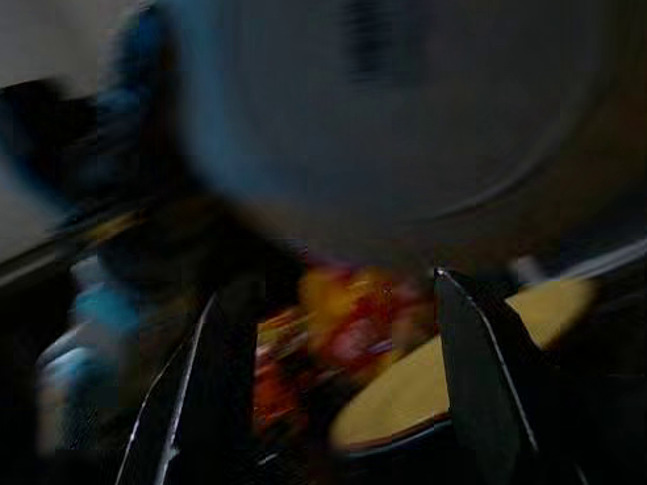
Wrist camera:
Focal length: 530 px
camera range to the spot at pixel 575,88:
7.7 inches.
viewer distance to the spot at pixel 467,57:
7.5 inches.
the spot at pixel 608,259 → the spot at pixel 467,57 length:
16.0 inches.
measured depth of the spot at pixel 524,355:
3.2 inches.
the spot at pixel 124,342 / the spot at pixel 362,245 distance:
6.0 inches.
